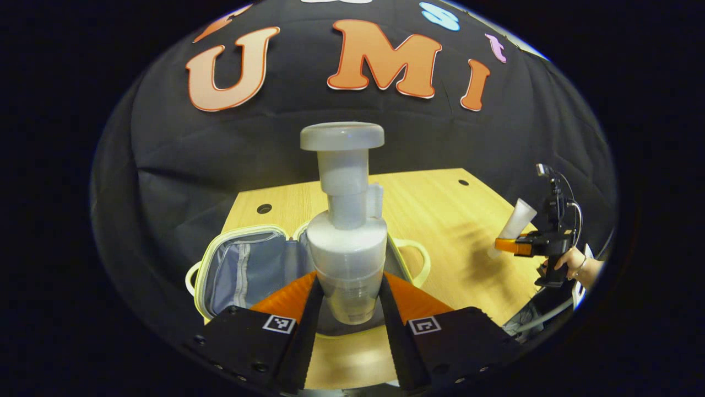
range to the open yellow-trimmed suitcase at (x=242, y=269): 13 inches
range to the translucent white pump bottle at (x=346, y=242): 3 inches
range to the surface at (x=289, y=148): 22 inches
range to the wooden table at (x=451, y=220): 20 inches
range to the surface at (x=305, y=106): 18 inches
range to the surface at (x=248, y=198): 25 inches
more distant of the surface at (x=217, y=262) / the surface at (x=341, y=179): the surface at (x=217, y=262)
